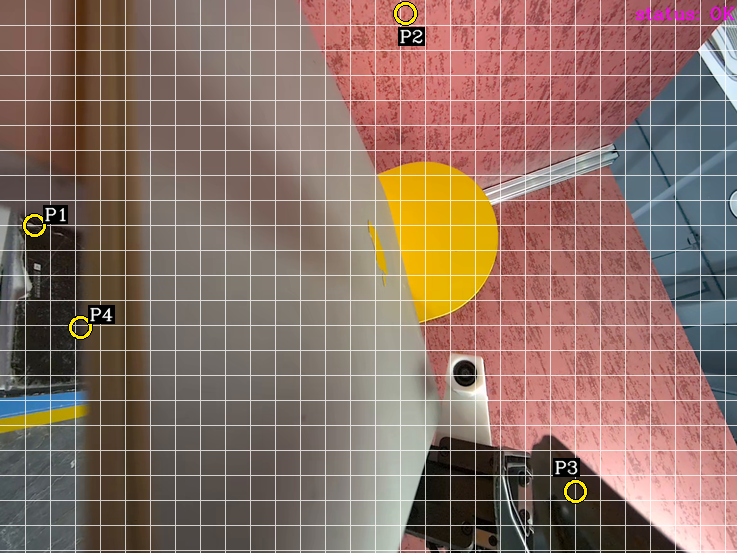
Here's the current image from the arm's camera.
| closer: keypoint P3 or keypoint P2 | keypoint P3 |
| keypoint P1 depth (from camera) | 267mm |
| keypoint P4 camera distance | 278mm |
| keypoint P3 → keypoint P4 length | 348mm |
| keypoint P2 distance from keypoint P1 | 365mm |
